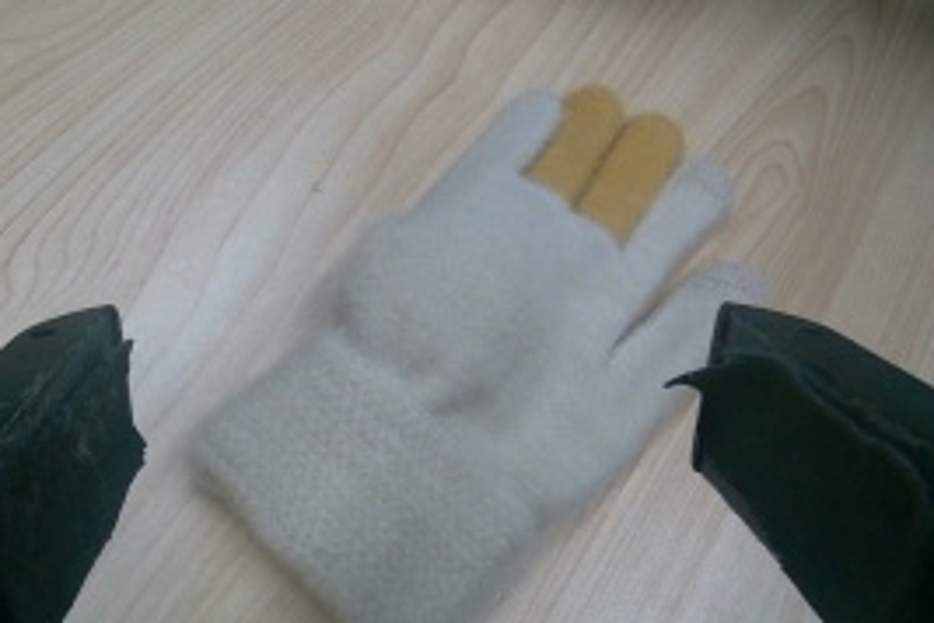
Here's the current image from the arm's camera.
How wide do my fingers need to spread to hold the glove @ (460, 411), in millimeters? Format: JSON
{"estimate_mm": 91}
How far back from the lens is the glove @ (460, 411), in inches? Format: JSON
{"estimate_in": 7.5}
